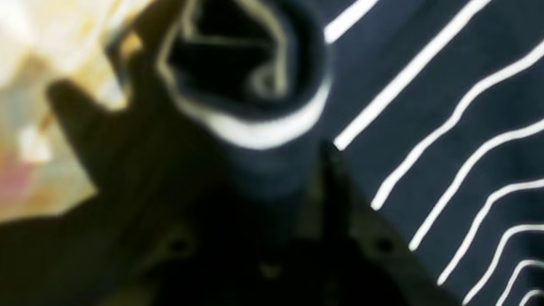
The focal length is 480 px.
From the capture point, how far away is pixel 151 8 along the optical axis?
100mm

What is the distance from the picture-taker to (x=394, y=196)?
0.508 ft

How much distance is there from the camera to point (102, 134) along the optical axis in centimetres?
10.0

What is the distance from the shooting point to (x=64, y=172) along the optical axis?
3.91 inches

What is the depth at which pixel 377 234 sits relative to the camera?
0.087 meters

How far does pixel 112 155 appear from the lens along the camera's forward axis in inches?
3.87

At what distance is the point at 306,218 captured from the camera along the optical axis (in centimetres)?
9.5
